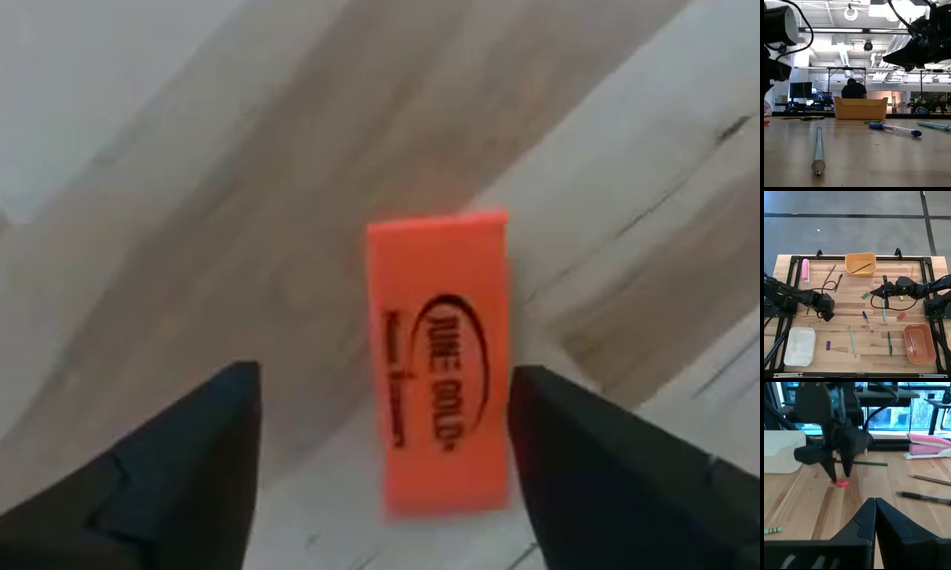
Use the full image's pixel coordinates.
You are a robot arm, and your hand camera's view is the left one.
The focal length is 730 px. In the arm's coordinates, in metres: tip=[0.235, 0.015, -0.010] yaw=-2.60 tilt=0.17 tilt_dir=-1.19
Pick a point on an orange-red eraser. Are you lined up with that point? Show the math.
Orange-red eraser: at (441, 363)
Where the gripper would land: (400, 400)
Offset right in the image: about 0.006 m
Offset up in the image: about 0.006 m
Image right, in the arm's axes = (cos(yaw), sin(yaw)) = (cos(-2.60), sin(-2.60)) = (-0.857, -0.516)
Image up, in the arm's axes = (-sin(yaw), cos(yaw)) = (0.516, -0.857)
Move = offset right * image right + offset up * image up = 0.006 * (-0.857, -0.516) + 0.006 * (0.516, -0.857) = (-0.002, -0.008) m
Target = tip + move = (0.235, 0.015) + (-0.002, -0.008) = (0.233, 0.007) m
Length of the move = sqrt((-0.002)^2 + (-0.008)^2) = 0.008 m
Lined up (within 0.02 m)? 0.008 < 0.02, so yes
